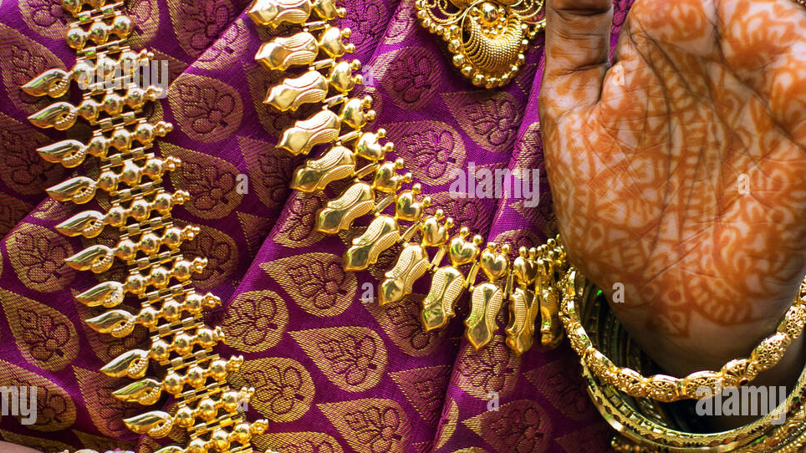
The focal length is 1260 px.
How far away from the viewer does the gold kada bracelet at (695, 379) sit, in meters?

About 0.343m from the camera.

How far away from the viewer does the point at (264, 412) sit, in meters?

About 0.351m from the camera.

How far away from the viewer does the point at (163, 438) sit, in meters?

About 0.342m from the camera.

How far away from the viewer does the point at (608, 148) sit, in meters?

About 0.343m from the camera.

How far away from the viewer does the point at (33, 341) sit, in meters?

About 0.335m from the camera.

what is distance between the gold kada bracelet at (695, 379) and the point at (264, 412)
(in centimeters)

Around 11.9cm.

